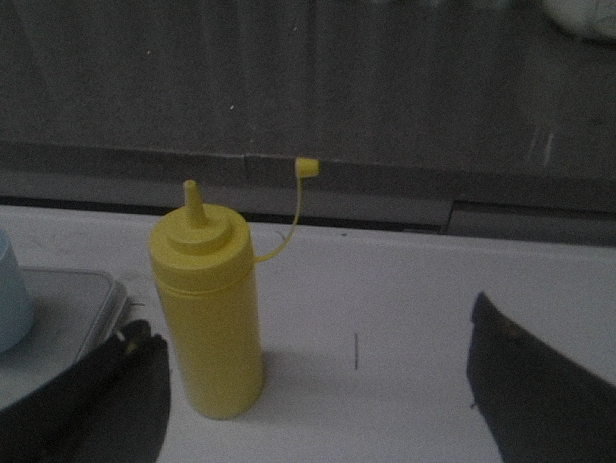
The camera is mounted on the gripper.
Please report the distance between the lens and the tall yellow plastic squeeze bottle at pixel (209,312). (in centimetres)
28.4 cm
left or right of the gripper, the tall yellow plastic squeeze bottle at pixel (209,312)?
left
